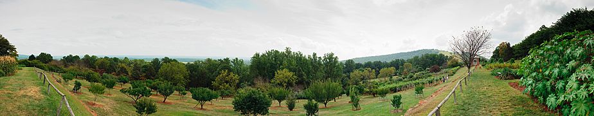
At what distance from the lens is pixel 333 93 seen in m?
36.6

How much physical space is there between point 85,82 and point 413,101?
166 ft

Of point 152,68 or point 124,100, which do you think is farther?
point 152,68

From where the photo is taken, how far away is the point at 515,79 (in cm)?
2128

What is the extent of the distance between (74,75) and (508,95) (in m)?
64.7

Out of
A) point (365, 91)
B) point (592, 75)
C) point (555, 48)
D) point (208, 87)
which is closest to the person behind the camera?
point (592, 75)

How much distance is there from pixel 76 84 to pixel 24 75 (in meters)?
4.23

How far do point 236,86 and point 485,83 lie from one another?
58.4 m

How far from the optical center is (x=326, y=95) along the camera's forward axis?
35.7m

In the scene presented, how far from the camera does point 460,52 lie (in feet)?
129

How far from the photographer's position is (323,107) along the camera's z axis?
119ft

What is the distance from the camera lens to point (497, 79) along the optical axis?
22625 mm

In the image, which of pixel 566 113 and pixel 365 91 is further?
pixel 365 91

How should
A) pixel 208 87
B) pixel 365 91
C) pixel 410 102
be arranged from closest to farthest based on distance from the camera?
pixel 410 102
pixel 365 91
pixel 208 87

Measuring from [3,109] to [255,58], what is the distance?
57.7 meters

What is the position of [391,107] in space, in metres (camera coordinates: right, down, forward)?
(8.32, 4.40, 24.06)

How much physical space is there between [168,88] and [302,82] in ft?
132

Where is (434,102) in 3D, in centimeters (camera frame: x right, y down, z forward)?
(915, 294, 1816)

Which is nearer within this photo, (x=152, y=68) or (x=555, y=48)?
(x=555, y=48)

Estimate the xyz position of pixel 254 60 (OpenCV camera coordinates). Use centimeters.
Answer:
(-1128, 59, 7181)

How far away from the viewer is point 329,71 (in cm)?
7412

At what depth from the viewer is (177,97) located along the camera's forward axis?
44281 millimetres

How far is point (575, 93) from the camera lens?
24.8 ft
